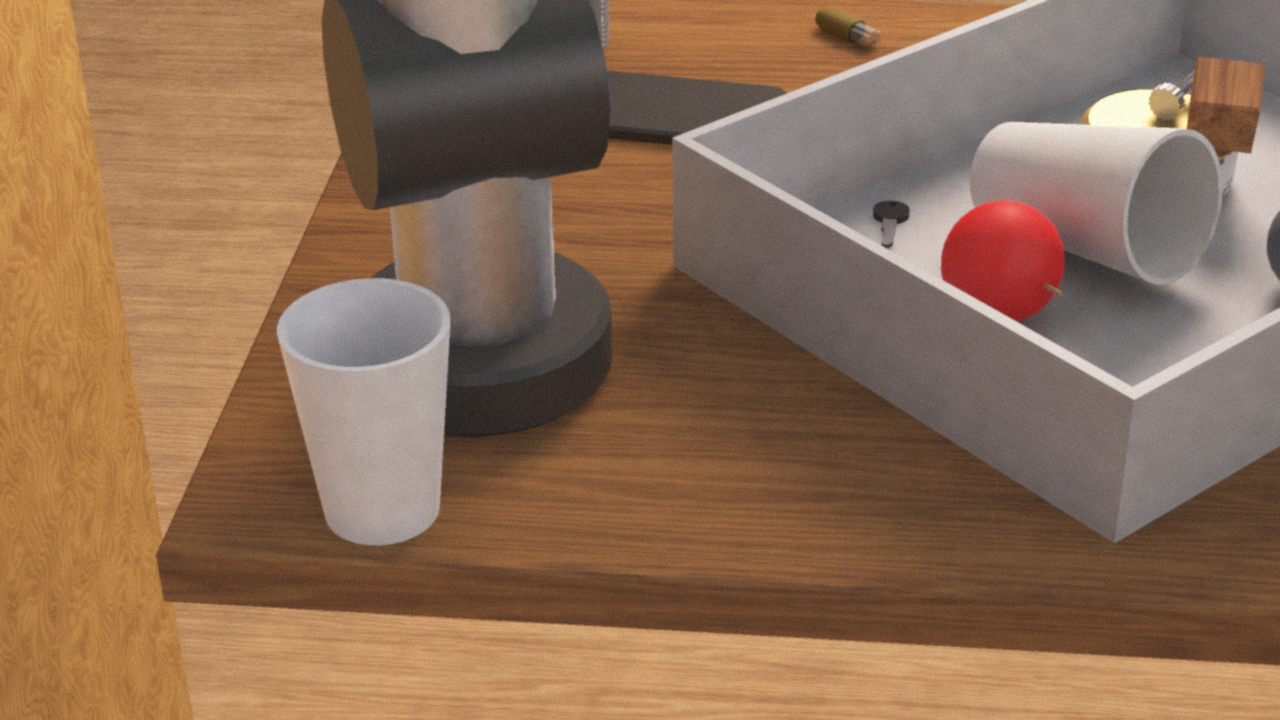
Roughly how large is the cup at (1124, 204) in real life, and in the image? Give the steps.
True span ~ 12.5 cm
Opposite edges: (972, 199), (1220, 208)
Span in pixels = sqrt((1220 - 972)**2 + (208 - 199)**2) = 248 px
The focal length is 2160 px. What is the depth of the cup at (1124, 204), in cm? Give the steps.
Depth = focal length * true span / span in pixels = 2160 * 12.5 / 248 = 108.9 cm
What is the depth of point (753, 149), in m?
1.114
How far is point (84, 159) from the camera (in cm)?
151.5
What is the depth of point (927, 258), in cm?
112.1
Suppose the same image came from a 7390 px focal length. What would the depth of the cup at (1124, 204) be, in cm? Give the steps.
Depth = focal length * true span / span in pixels = 7390 * 12.5 / 248 = 372.5 cm
